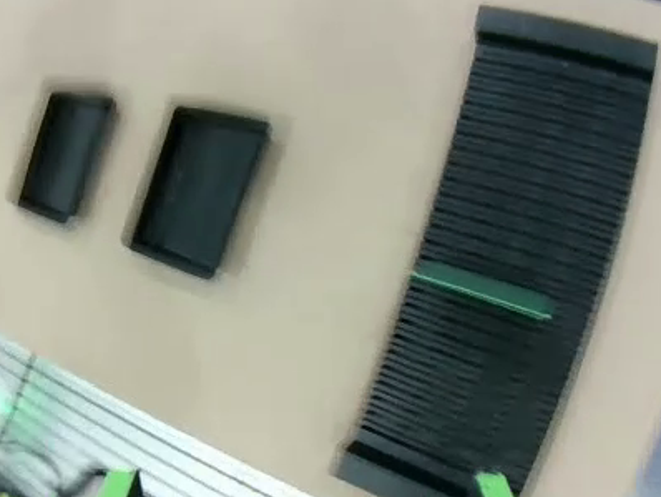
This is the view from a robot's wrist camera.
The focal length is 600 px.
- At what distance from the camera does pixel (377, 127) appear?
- 24.3 in
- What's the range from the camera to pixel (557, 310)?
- 20.0 in
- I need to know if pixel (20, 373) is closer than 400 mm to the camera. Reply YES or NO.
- NO
